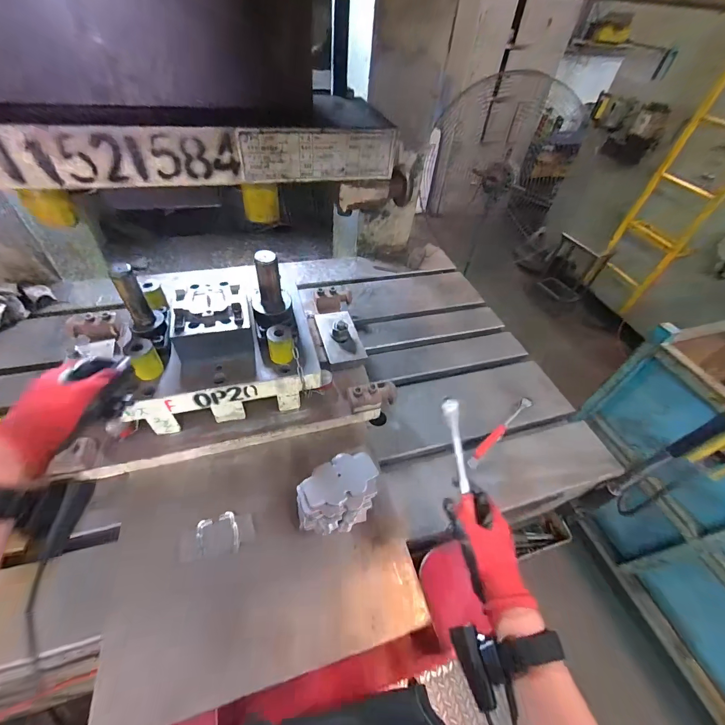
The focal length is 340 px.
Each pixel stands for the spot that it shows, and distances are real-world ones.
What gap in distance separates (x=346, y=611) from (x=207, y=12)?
704 millimetres

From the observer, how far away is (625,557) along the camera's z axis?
6.373 ft

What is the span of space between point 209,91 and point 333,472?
0.485 meters

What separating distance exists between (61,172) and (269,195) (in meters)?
0.187

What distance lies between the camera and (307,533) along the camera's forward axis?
1.711ft

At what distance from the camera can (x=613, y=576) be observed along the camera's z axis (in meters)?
1.822

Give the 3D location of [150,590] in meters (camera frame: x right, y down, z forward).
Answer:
(-0.301, 0.324, 0.469)

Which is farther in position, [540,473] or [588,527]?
[588,527]

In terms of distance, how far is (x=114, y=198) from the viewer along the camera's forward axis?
135.9 centimetres

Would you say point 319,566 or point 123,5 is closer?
point 123,5

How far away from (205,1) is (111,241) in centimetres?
144.1

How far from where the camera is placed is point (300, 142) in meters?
0.334

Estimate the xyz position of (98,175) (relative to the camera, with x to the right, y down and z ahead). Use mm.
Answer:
(-238, -169, 301)

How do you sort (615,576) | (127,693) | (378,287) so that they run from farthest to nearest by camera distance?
(615,576) → (378,287) → (127,693)

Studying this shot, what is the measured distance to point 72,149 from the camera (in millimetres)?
287

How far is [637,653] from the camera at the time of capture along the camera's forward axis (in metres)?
1.814

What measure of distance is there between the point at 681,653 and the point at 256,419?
2.559m

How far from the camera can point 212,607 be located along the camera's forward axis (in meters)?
0.470

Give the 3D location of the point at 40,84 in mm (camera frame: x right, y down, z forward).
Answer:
(-282, -243, 292)

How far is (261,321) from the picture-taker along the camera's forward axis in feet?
1.981

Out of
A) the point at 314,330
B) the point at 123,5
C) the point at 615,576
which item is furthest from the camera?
the point at 615,576

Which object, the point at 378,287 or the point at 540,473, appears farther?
the point at 378,287

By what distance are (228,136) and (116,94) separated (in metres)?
0.118
